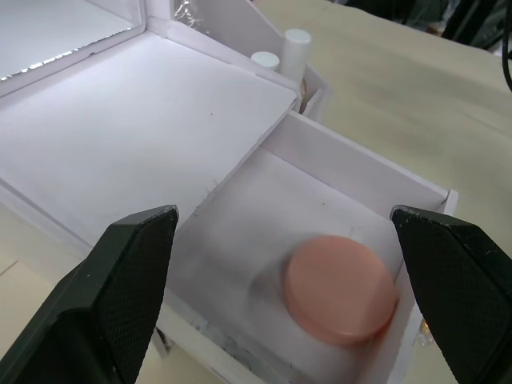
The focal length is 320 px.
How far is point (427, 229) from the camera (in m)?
0.082
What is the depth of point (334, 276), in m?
0.155
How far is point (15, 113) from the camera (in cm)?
16.8
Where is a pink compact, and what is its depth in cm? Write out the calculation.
Position in the image: (340, 292)
Opposite edges: (297, 249), (378, 330)
Apparent size = √((378 - 297)² + (330 - 249)²) = 115 px
True size ≈ 5.2 cm
Distance = focal length × true size / apparent size = 320 × 5.2 / 115 = 14.5 cm
